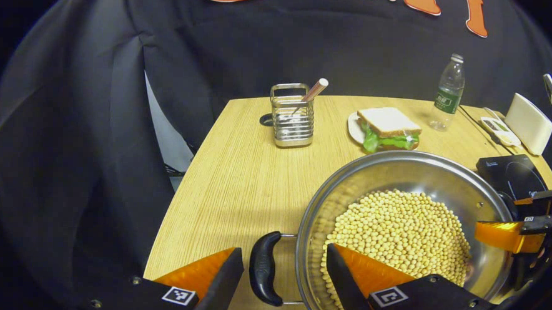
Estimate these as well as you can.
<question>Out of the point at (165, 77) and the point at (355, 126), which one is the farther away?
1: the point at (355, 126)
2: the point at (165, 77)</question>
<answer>2</answer>
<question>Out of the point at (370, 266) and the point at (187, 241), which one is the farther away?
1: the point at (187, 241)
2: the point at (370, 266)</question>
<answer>1</answer>
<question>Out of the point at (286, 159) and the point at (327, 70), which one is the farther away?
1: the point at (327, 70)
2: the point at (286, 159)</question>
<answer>1</answer>
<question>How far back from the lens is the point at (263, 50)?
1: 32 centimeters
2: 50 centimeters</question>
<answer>2</answer>
